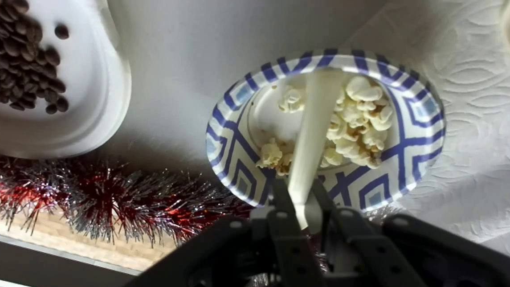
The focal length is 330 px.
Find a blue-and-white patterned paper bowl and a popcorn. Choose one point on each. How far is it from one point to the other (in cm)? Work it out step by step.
Blue-and-white patterned paper bowl: at (361, 187), depth ~ 24.8 cm
Popcorn: at (292, 101), depth ~ 20.3 cm
Difference in the image plane ~ 8.3 cm
Depth difference = 24.8 - 20.3 = 4.5 cm
Straight-line distance = sqrt(difference in the image plane**2 + depth difference**2) = sqrt(8.3**2 + 4.5**2) = 9.4 cm
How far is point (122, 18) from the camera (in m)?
0.195
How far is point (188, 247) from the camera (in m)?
0.106
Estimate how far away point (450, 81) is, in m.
0.201
